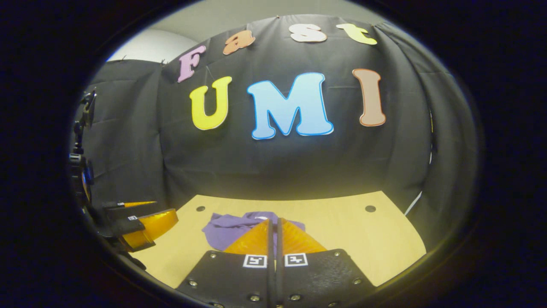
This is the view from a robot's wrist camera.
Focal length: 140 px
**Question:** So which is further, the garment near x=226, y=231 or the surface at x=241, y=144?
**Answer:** the surface at x=241, y=144

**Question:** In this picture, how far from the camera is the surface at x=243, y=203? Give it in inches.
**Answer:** 27in

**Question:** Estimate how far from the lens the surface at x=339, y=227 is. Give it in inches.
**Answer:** 16in

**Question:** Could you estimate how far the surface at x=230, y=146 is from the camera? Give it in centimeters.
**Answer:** 65cm

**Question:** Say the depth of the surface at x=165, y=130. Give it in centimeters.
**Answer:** 71cm

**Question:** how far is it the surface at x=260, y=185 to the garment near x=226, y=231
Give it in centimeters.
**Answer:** 30cm

